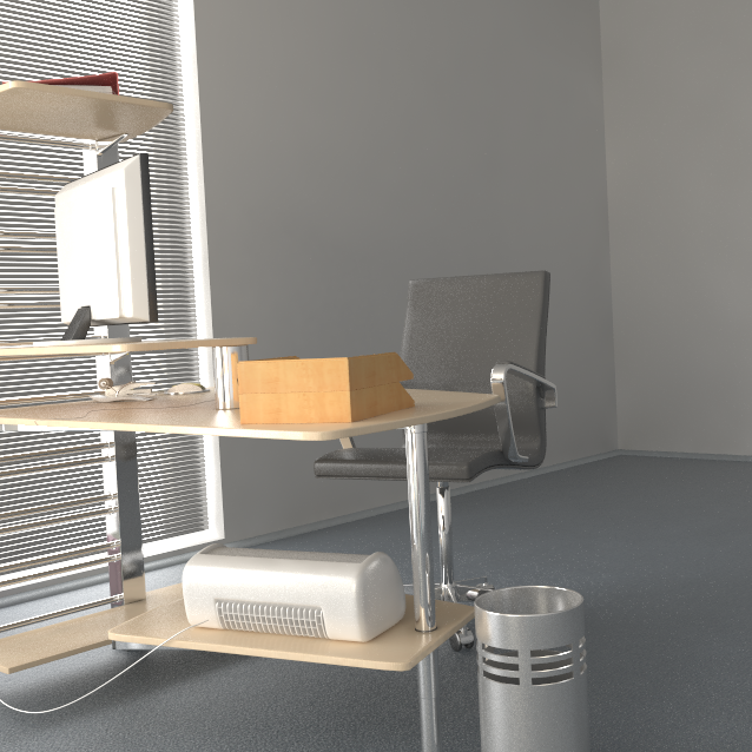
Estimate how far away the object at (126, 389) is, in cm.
278.8
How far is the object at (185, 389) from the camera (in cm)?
305.6
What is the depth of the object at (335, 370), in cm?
204.1
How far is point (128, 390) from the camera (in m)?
2.883
